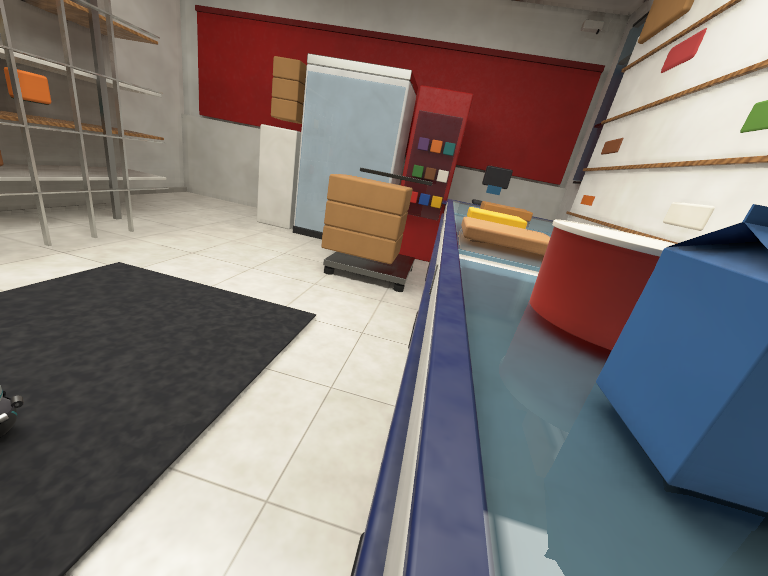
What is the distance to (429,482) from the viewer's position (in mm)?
219

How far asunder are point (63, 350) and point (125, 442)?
710 mm

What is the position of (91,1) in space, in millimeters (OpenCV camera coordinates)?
(-2519, -2467, 2726)

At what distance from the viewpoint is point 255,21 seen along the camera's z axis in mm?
4425

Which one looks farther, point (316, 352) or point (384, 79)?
point (384, 79)

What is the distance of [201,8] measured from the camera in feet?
14.692

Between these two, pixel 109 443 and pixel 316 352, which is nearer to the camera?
pixel 109 443

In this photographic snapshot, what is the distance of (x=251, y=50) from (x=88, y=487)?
549.5cm

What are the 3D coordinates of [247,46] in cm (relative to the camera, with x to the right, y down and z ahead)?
(-196.1, -347.0, 454.9)

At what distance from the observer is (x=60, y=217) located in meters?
3.132

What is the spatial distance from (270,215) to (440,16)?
3402 millimetres

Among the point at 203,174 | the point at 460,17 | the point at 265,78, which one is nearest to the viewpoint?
the point at 460,17

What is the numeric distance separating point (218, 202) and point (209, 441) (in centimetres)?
491.4

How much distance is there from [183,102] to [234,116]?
0.976m

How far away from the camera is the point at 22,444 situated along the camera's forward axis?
102.3 centimetres

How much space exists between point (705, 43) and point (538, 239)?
1.838 meters

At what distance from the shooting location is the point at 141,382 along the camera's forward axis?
1.353m

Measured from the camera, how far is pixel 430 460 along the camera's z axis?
23.6 centimetres

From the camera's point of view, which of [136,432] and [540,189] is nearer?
[136,432]

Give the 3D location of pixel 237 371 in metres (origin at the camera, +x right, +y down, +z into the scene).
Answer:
(-0.706, 0.402, 1.526)

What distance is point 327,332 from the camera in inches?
80.91

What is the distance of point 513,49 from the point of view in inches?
159.21

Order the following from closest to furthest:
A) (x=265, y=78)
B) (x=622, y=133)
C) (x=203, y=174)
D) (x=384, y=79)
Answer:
(x=622, y=133) < (x=384, y=79) < (x=265, y=78) < (x=203, y=174)
